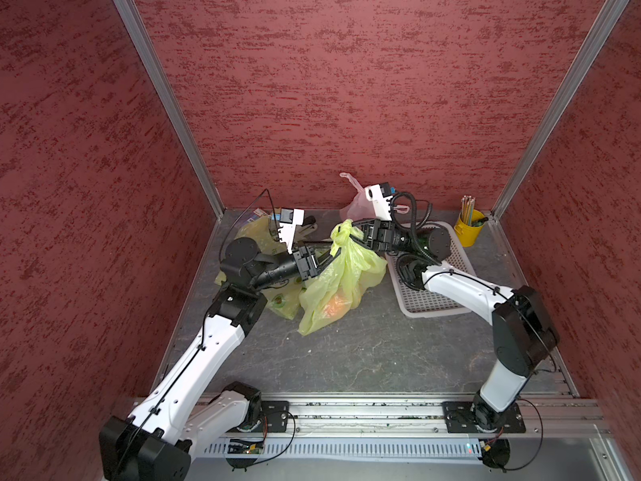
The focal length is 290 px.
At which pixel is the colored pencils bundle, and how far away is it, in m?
(468, 202), 1.024 m
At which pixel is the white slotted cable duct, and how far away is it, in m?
(216, 447), 0.716 m
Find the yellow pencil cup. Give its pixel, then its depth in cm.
(469, 235), 107.1 cm
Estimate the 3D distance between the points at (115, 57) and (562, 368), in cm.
149.4
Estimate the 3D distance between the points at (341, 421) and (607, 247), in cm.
82.1
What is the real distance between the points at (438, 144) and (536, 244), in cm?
49.8
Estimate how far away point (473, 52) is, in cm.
79.8
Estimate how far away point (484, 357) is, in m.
0.86
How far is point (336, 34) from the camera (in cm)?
75.8
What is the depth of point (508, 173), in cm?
112.6
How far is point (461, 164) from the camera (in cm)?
108.2
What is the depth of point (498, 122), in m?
0.96
